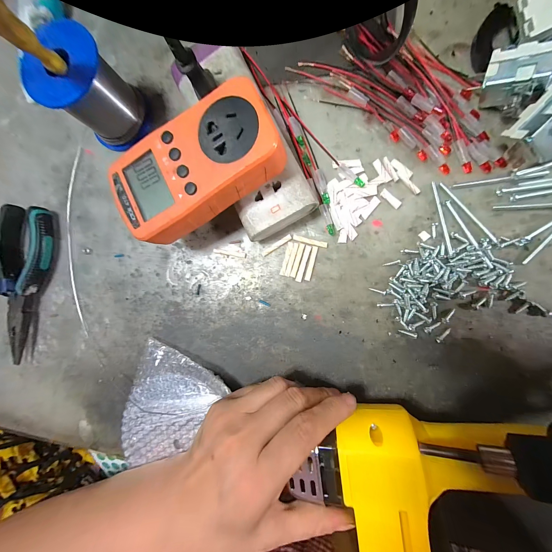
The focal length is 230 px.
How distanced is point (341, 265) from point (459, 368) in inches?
4.79

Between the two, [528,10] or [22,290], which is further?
[22,290]

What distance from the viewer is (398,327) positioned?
7.50 inches

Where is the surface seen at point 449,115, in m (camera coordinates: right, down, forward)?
(0.137, -0.126, 0.182)

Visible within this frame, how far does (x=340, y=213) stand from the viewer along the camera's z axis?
0.196 m

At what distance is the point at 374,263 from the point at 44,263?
0.325m

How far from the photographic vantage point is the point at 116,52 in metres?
0.242

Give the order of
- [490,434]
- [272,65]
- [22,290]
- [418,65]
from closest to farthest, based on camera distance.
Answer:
[490,434] < [418,65] < [272,65] < [22,290]

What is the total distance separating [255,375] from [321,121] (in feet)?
0.767

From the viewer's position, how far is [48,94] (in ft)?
0.584

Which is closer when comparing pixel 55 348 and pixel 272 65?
pixel 272 65

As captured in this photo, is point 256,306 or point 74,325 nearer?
point 256,306

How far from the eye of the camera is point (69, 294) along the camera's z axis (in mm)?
241

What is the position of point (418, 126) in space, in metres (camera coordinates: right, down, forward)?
(0.116, -0.121, 0.188)

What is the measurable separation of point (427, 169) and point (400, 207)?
3.7 centimetres

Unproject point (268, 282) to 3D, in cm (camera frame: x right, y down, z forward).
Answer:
(-0.6, 0.6, 21.0)

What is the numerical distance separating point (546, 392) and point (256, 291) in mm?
234

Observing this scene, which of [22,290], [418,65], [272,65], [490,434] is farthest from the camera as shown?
[22,290]

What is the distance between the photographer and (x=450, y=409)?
0.599 feet

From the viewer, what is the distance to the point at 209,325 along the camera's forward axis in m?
0.218

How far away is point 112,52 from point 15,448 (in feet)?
4.559

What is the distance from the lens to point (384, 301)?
0.638 feet

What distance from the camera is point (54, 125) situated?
0.823 ft
